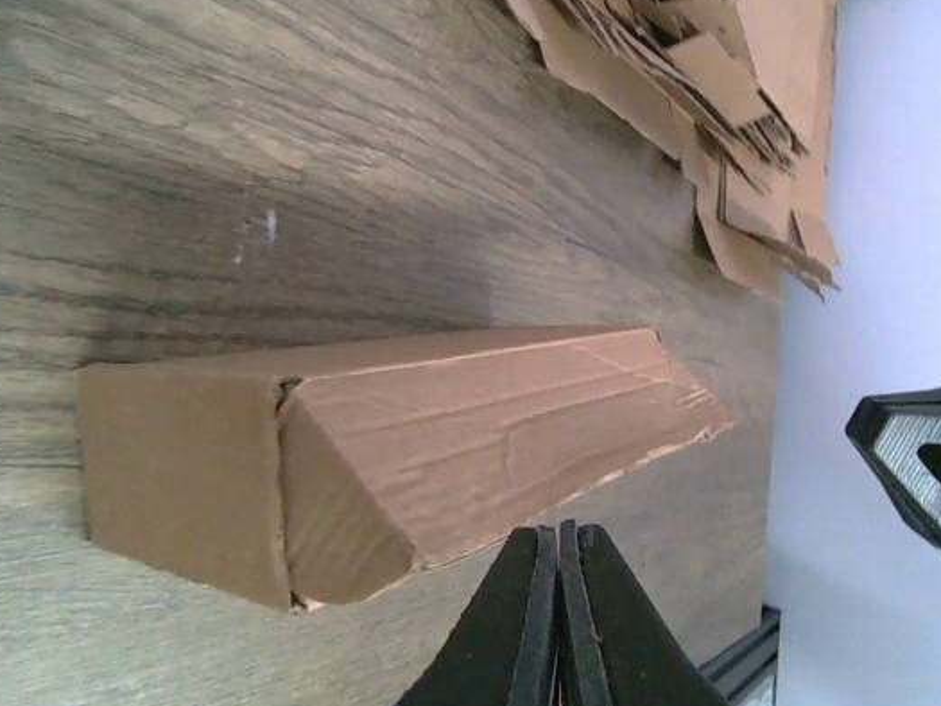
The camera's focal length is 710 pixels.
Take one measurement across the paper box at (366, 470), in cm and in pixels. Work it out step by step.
Actual size ≈ 18.0 cm
Edges: (86, 496), (695, 441)
Apparent size = √((695 - 86)² + (496 - 441)²) = 611 px
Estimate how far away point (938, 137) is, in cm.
74.2
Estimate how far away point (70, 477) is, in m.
0.19
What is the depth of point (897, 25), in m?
0.78
